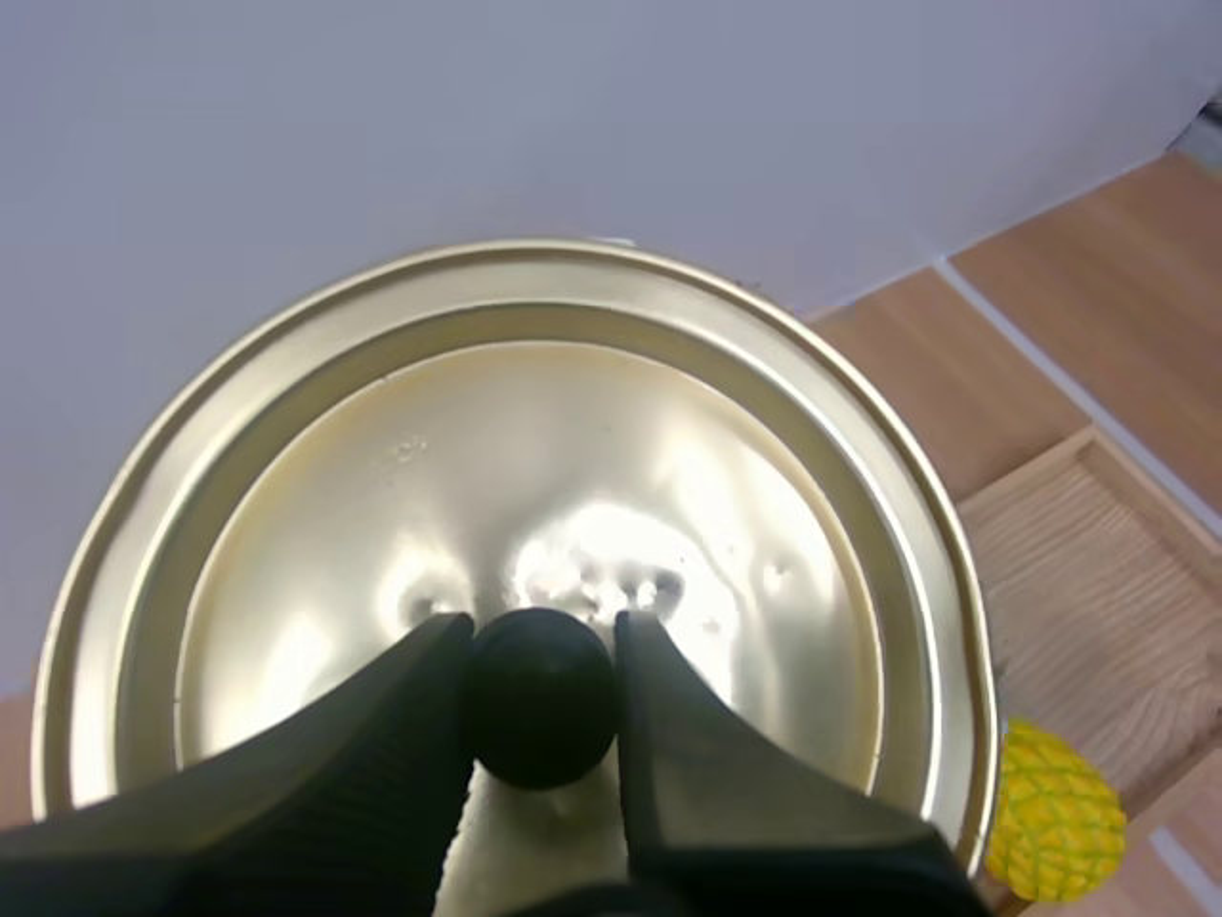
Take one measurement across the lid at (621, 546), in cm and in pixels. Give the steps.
Actual size ≈ 15.7 cm
Opposite edges: (98, 515), (971, 567)
Apparent size = sqrt((971 - 98)^2 + (567 - 515)^2) = 875 px
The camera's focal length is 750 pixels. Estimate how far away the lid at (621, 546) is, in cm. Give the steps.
Distance from the camera = focal length * actual size / apparent size = 750 * 15.7 / 875 = 13.5 cm
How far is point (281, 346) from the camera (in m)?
0.14
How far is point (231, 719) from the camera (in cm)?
13.5
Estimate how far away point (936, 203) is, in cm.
44.1
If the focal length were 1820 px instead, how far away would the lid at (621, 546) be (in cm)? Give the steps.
Distance from the camera = focal length * actual size / apparent size = 1820 * 15.7 / 875 = 32.7 cm
